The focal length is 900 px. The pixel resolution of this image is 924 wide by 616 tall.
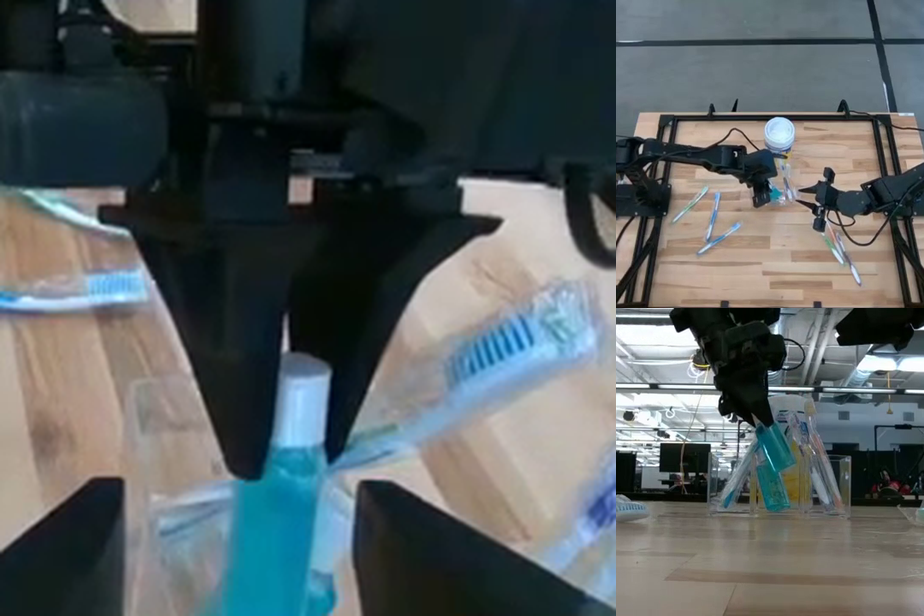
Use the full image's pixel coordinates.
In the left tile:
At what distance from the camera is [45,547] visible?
0.262ft

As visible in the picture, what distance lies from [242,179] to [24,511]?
0.700ft

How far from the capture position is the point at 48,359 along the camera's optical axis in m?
0.418

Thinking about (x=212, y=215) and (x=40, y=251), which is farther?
(x=40, y=251)

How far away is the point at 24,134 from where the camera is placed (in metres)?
0.164

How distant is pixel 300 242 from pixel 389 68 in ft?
0.140

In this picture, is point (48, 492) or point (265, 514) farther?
point (48, 492)

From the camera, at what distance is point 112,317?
17.73 inches

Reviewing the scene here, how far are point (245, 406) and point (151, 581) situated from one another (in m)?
0.145

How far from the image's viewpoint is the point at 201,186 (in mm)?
195

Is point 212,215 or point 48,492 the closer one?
point 212,215

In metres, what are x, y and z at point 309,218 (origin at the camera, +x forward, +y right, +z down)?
(0.226, -0.001, -0.022)

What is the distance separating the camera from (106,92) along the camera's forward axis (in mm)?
172

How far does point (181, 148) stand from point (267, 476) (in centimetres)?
9.1

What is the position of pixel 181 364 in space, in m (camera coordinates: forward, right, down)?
(0.436, -0.063, 0.028)

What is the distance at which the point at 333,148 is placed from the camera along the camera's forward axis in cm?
20.9

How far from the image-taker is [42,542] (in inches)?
3.20

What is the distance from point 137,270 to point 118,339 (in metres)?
0.050

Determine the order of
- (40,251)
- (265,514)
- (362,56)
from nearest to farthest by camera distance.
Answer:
(362,56)
(265,514)
(40,251)

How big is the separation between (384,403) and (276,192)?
0.090 meters

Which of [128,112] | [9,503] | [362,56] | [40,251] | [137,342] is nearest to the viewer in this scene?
[128,112]

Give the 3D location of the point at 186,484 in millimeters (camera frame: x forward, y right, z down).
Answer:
(381, -52, 76)

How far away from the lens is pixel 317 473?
241 mm
